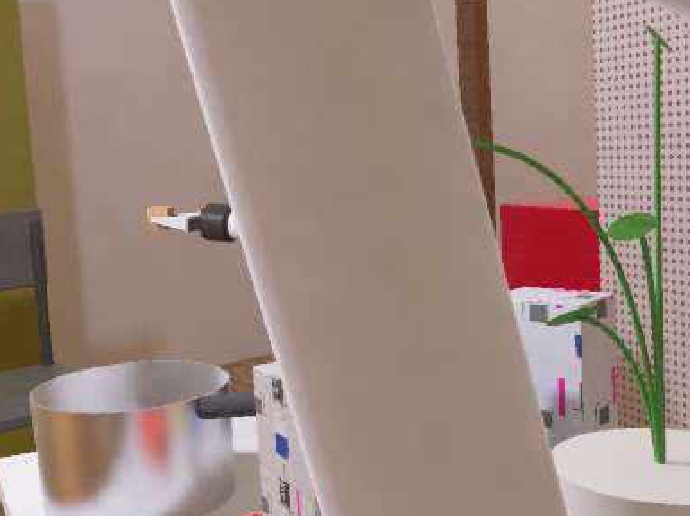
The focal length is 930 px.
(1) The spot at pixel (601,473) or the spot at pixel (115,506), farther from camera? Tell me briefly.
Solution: The farther one is the spot at pixel (115,506).
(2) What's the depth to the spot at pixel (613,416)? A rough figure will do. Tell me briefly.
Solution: Roughly 920mm from the viewpoint.
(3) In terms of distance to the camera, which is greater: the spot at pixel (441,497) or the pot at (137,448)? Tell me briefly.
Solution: Probably the pot at (137,448).
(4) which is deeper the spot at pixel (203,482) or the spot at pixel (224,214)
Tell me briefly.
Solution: The spot at pixel (224,214), I'd say.
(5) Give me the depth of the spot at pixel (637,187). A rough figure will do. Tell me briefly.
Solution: Close to 1366mm.
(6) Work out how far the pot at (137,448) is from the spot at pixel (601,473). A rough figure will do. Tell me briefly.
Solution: It's about 419mm.
